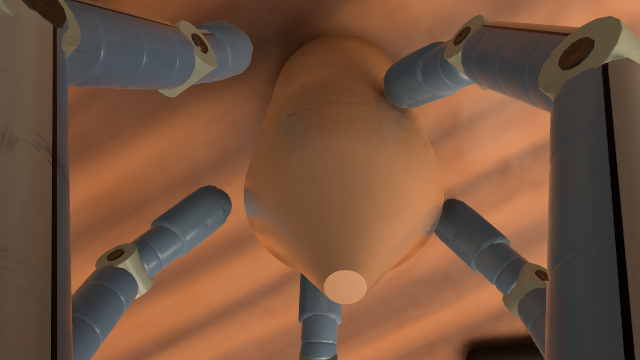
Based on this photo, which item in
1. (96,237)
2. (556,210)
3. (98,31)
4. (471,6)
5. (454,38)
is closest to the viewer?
(556,210)

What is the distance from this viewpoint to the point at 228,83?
23.4cm

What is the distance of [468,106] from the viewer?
0.775 ft

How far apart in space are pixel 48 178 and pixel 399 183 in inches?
3.81

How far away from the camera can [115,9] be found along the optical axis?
0.304 ft

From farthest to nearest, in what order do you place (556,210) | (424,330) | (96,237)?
(424,330)
(96,237)
(556,210)

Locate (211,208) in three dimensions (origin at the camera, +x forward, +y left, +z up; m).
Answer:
(0.170, 0.035, -0.009)

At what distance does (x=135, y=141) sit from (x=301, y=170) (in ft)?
0.456

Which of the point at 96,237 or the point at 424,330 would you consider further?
the point at 424,330

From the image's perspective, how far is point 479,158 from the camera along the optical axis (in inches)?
9.77

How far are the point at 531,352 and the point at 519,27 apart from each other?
24.0cm

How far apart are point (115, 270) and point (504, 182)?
183mm

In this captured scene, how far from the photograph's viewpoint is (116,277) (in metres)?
0.145

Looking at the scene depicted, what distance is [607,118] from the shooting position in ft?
0.205

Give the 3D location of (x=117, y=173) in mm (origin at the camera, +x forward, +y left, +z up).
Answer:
(257, 100, 3)

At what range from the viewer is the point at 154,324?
0.992ft

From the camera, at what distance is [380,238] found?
12.8cm

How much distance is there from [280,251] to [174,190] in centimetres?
12.7

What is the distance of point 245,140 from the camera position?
0.247 metres

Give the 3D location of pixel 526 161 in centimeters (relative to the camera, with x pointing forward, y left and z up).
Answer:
(24.8, -9.8, 0.9)

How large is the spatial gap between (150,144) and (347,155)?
0.143m

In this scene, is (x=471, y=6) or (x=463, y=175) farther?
(x=463, y=175)

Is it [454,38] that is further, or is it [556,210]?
[454,38]
